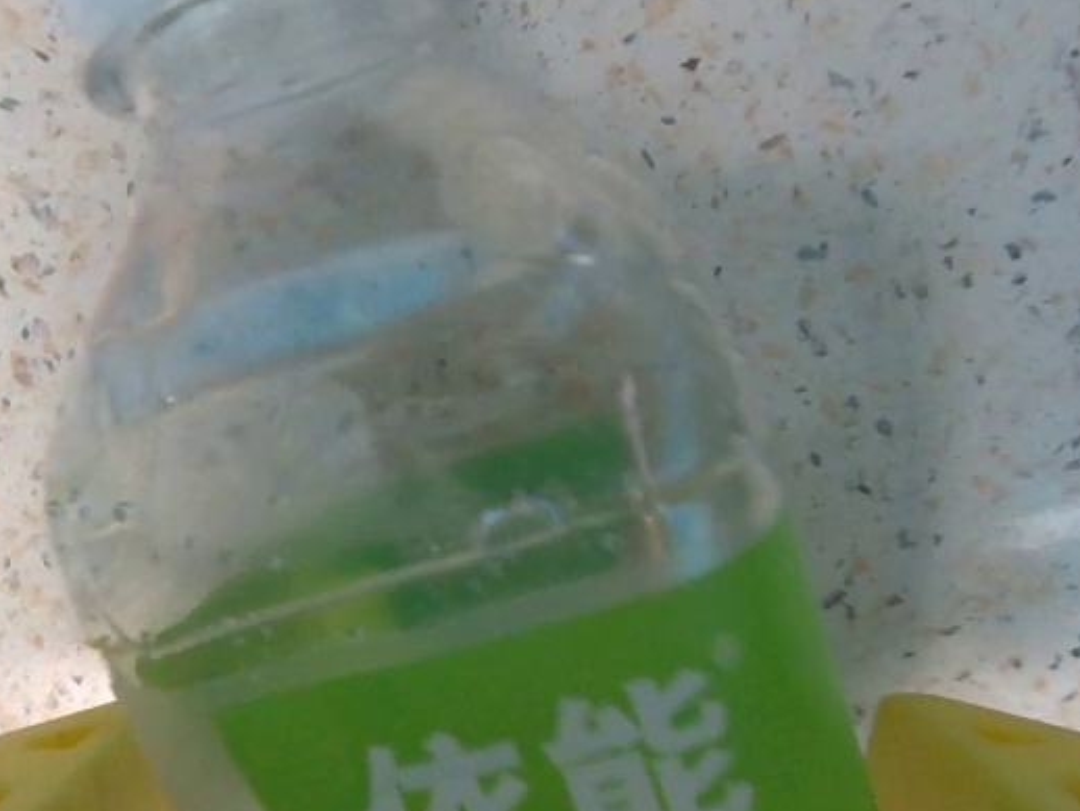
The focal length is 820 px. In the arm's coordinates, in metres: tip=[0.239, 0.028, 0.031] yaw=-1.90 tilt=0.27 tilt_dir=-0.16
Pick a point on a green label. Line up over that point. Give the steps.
Green label: pixel (632, 764)
Where the gripper would land: (526, 736)
Offset right in the image ≈ 0.010 m
Offset up in the image ≈ 0.012 m, after correcting for the viewing angle (in raw pixels, the point is below the landing spot)
Image right, in the arm's axes = (cos(yaw), sin(yaw)) = (cos(-1.90), sin(-1.90)) = (-0.323, -0.946)
Image up, in the arm's axes = (-sin(yaw), cos(yaw)) = (0.946, -0.323)
Move = offset right × image right + offset up × image up = 0.010 × (-0.323, -0.946) + 0.012 × (0.946, -0.323) = (0.008, -0.013) m
Goal = tip + move = (0.239, 0.028) + (0.008, -0.013) = (0.247, 0.015) m
Distance to move = √(0.008² + (-0.013)²) = 0.015 m
Lined up to begin with (within 0.02 m)? 0.015 < 0.02, so yes
